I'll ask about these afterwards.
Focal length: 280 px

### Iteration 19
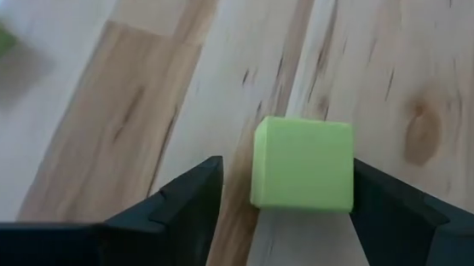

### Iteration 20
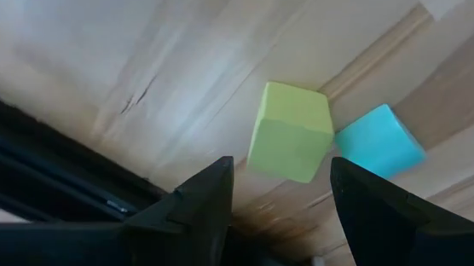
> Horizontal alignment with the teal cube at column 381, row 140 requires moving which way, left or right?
right
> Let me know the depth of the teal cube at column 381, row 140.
about 12.4cm
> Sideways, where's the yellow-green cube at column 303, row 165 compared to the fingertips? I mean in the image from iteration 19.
right by 0.3cm
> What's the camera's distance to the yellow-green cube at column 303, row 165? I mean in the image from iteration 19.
about 8.8cm
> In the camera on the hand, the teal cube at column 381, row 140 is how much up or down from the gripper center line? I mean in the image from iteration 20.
up by 0.5cm
